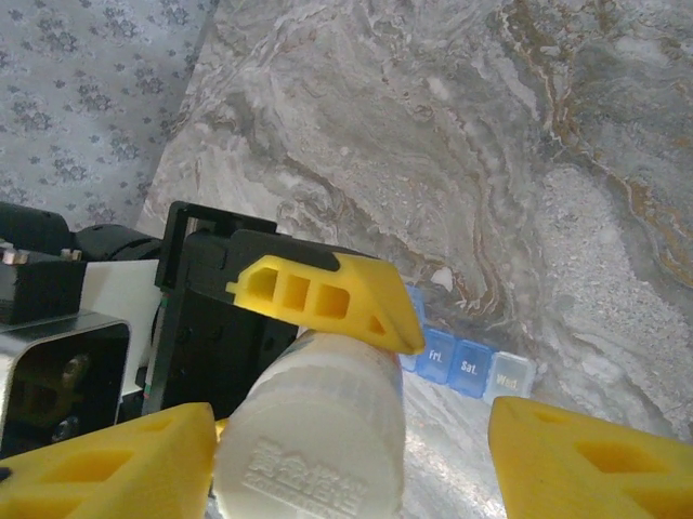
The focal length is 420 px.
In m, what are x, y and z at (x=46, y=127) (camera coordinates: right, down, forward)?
(-0.436, -0.192, 0.604)

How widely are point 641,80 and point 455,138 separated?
140 millimetres

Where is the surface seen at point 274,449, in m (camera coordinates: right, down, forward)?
(-0.015, 0.040, 0.088)

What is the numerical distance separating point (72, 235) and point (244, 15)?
1.724 feet

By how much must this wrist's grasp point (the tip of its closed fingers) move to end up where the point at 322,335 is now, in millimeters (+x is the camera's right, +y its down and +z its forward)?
(-9, -13, 35)

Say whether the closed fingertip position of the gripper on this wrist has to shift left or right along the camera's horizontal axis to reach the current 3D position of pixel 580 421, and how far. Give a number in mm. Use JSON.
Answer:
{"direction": "right", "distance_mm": 42}

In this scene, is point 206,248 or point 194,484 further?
point 206,248

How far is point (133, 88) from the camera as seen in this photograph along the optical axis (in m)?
0.664

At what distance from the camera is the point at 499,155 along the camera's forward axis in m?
0.352

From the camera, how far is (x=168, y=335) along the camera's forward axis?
154 mm

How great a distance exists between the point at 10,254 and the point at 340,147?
0.379 m

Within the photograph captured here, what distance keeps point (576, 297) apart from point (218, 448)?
11.34 inches

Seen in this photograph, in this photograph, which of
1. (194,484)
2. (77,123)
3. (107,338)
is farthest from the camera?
(77,123)

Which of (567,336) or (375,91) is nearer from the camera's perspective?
(567,336)

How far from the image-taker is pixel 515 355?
12.71 inches

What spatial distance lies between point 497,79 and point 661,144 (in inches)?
5.42

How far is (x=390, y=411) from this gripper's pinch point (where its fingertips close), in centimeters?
1.0

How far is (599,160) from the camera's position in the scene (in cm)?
30.7

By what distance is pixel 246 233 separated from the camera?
0.468 ft

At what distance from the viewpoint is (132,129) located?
2.254 feet

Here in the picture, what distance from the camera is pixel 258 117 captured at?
0.545 m

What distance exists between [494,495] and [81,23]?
2.466ft

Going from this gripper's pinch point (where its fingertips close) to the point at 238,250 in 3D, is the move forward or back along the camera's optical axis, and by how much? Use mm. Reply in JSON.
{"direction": "forward", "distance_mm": 50}

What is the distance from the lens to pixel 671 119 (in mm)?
285

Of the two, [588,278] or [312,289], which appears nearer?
[312,289]

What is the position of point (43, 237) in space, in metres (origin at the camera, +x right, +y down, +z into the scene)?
(-0.129, -0.010, 0.178)

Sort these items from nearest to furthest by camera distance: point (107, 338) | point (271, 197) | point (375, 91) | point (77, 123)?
1. point (107, 338)
2. point (375, 91)
3. point (271, 197)
4. point (77, 123)
